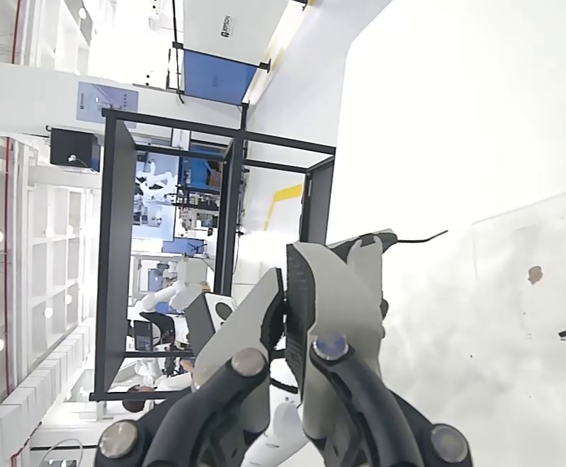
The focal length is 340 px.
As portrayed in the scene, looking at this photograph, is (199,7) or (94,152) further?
(94,152)

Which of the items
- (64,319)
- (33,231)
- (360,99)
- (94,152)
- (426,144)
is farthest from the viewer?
(64,319)

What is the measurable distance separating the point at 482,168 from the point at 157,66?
5.385m

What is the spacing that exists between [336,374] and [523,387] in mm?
260

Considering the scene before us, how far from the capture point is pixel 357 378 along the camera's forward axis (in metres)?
0.079

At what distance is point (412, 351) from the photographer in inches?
15.19

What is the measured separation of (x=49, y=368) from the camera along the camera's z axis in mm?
4592

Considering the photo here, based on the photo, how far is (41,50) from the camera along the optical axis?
158.57 inches

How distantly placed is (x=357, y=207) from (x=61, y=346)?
588.8 centimetres

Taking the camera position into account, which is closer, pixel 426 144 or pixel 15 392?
pixel 426 144

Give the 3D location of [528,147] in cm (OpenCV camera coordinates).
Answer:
(20.1, -7.0, 27.0)

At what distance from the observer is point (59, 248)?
199.97 inches

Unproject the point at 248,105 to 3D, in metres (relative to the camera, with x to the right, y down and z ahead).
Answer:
(-0.421, -1.480, 4.090)

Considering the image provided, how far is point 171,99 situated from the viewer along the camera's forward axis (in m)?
3.553

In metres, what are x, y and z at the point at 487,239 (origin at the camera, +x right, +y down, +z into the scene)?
(0.184, 0.007, 0.301)

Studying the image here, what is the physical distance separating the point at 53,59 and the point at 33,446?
4.904 metres

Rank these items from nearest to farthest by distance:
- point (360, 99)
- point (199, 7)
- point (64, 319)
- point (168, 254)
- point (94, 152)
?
point (360, 99) < point (199, 7) < point (94, 152) < point (168, 254) < point (64, 319)

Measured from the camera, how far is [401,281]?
0.419 metres

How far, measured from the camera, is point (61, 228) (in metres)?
5.021

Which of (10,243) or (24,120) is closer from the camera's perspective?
(24,120)

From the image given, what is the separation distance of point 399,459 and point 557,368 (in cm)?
25.0

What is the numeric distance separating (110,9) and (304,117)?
4.030 m

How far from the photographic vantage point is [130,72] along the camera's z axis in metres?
4.887
